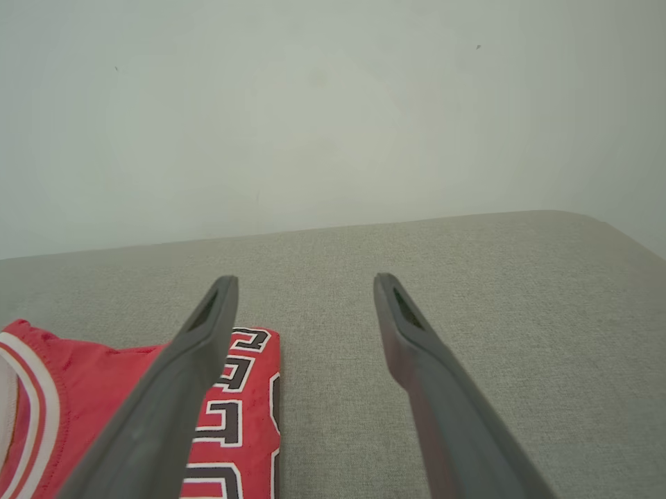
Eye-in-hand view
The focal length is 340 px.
**Question:** Does the gap between the lens and point (220, 143) exceed 50 centimetres? Write 1 for yes and 0 for no.
**Answer:** 1

**Question:** How far away from the viewer does point (305, 269) sit in centimetres? A rough figure will do. Say it as you would aloud.
**Answer:** Thirty-eight centimetres

**Question:** Say the depth of point (658, 452). I need it in centimetres. A rough figure will do. Say it as you would aloud.
**Answer:** Nineteen centimetres

**Question:** Is the separation between point (140, 73) and the camera under 100 centimetres? Write 1 for yes and 0 for no.
**Answer:** 1

**Question:** Point (142, 201) and point (470, 415): which of them is farther from the lens?
**Answer:** Point (142, 201)

**Question:** Could you estimate how far point (521, 62) is from the camera in centimetres? A rough figure will do. Say it as you would aloud.
**Answer:** Fifty-three centimetres

